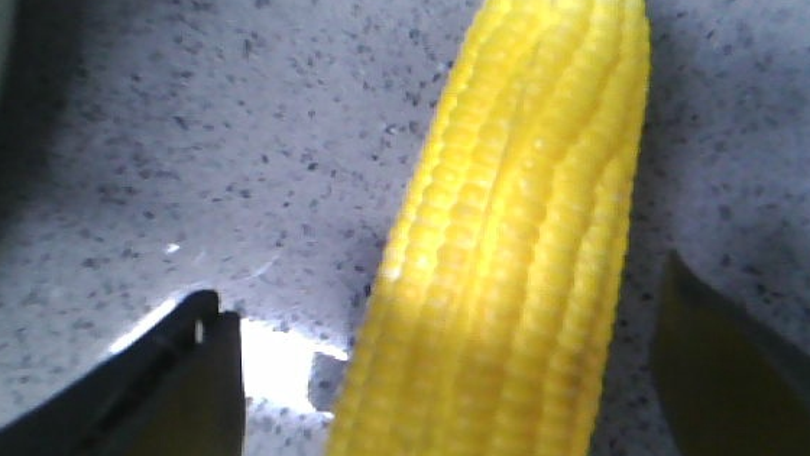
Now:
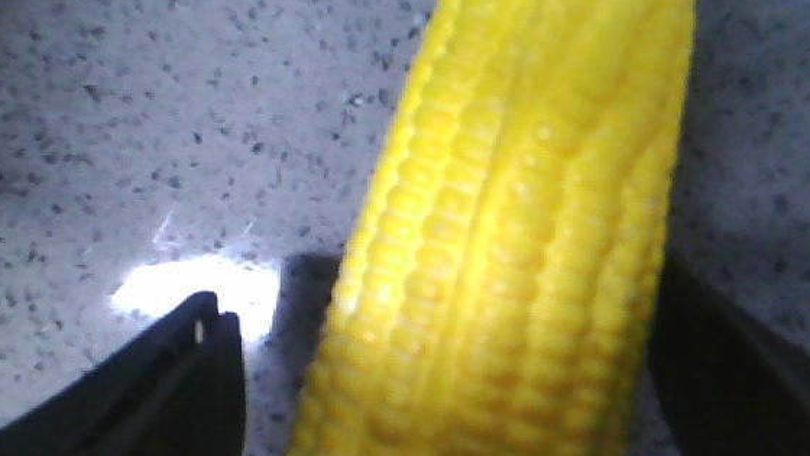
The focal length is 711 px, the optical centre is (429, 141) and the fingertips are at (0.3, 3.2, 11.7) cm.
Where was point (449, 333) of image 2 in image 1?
[470, 286]
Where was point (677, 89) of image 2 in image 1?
[637, 116]
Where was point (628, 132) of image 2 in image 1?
[600, 144]
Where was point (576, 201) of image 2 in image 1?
[562, 194]
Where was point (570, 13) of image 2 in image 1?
[557, 60]
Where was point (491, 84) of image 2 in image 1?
[500, 110]
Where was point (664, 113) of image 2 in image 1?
[627, 133]
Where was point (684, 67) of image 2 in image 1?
[643, 101]
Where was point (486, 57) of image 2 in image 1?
[497, 90]
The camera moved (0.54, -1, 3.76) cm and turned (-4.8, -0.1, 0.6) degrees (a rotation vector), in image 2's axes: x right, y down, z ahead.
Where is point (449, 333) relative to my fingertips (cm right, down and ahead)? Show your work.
In image 1: (470, 286)
Lens distortion: small
Corrected for the turn = (470, 286) rotated by (4.8, 0.1, -0.6) degrees = (472, 224)
Disparity in y = 224 − 333 = -109 px
Pixels from centre = 224 − 141 = 83 px
Depth = (focal length × move down − pixels from centre × move ahead) ÷ disparity = (711 × (-1) − 83 × 3.76) ÷ (-109) = (-711 − 312.08) ÷ (-109) = -1023.08 ÷ (-109) = 9.4 cm
Right of the camera = (x − centre x) × depth ÷ focal length = (449 − 429) × 9.4 ÷ 711 = 0.3 cm
Down from the camera = (y − centre y) × depth ÷ focal length = (333 − 141) × 9.4 ÷ 711 = 2.5 cm
From the fingertips = (right, down, depth) − fingertips = (0.3, 2.5, 9.4) − (0.3, 3.2, 11.7) = (0.0, -0.7, -2.3) cm
If I closed now, would that point be between the fingertips? maybe
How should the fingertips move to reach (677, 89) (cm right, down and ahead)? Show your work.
In image 1: (637, 116)
Lens distortion: small
Corrected for the turn = (637, 116) rotated by (4.8, 0.1, -0.6) degrees = (639, 54)
Disparity in x = 639 − 677 = -38 px
Pixels from centre = 639 − 429 = 210 px
Depth = (focal length × move right − pixels from centre × move ahead) ÷ disparity = (711 × 0.54 − 210 × 3.76) ÷ (-38) = (383.94 − 789.6) ÷ (-38) = -405.66 ÷ (-38) = 10.7 cm
Right of the camera = (x − centre x) × depth ÷ focal length = (677 − 429) × 10.7 ÷ 711 = 3.7 cm
Down from the camera = (y − centre y) × depth ÷ focal length = (89 − 141) × 10.7 ÷ 711 = -0.8 cm
From the fingertips = (right, down, depth) − fingertips = (3.7, -0.8, 10.7) − (0.3, 3.2, 11.7) = (3.4, -4.0, -1.0) cm
If I closed now, would that point be between the fingertips? no
